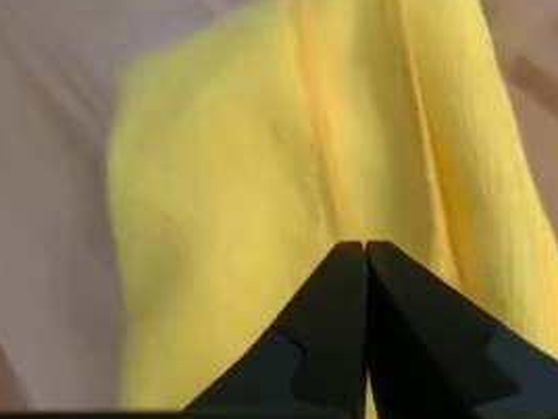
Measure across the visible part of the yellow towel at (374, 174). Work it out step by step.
Real size ≈ 12.7 cm
Opposite edges: (110, 201), (525, 160)
Size in pixels = √((525 − 110)² + (201 − 160)²) = 417 px
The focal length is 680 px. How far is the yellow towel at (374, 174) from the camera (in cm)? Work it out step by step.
Distance = focal length × real size / size in pixels = 680 × 12.7 / 417 = 20.7 cm
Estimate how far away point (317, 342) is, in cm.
7.0
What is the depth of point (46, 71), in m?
0.255
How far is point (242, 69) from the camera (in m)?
0.209
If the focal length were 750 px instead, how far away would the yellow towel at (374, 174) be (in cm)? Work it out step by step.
Distance = focal length × real size / size in pixels = 750 × 12.7 / 417 = 22.8 cm
